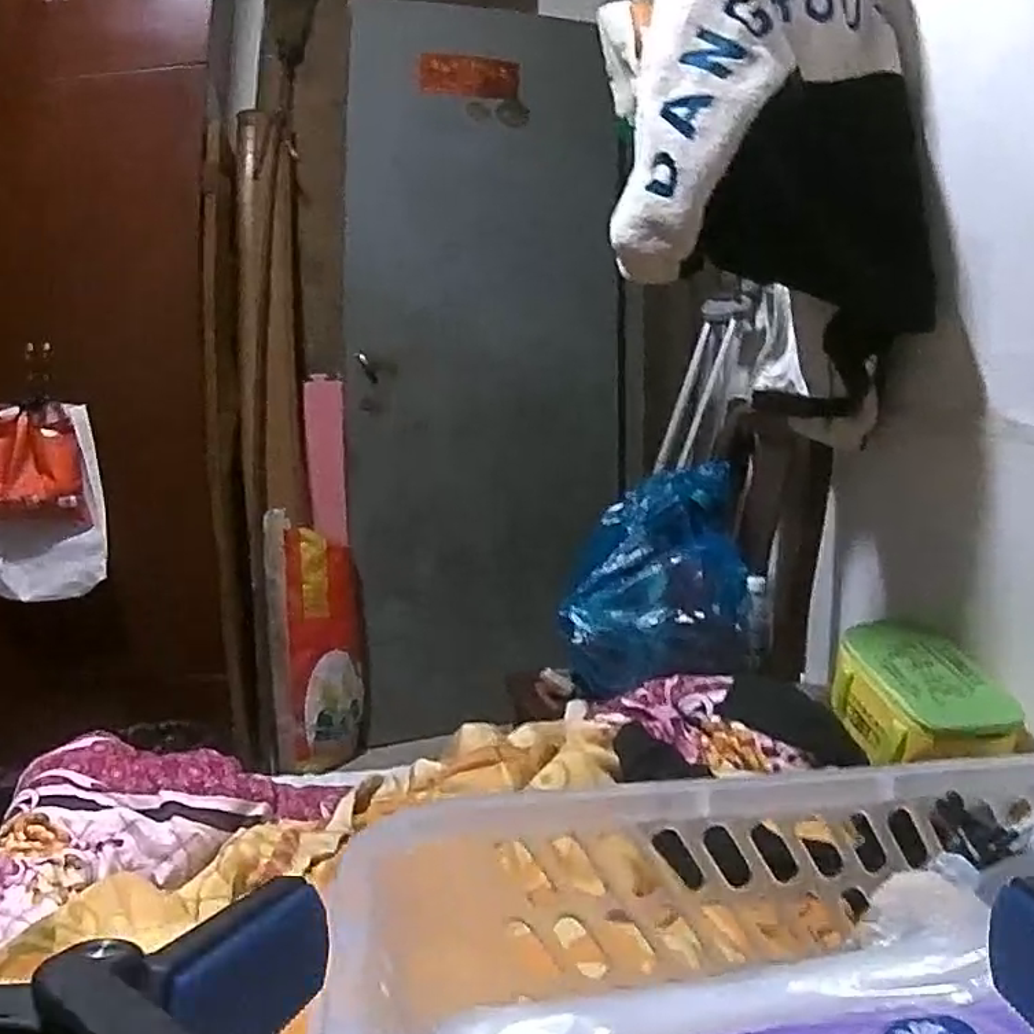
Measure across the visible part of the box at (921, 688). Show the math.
Physical size ≈ 21.9 cm
Opposite edges: (830, 695), (996, 684)
Size in the image = √((996 - 830)² + (695 - 684)²) = 166 px
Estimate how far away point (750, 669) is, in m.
1.645
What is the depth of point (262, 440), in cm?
235.9
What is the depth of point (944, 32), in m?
1.192
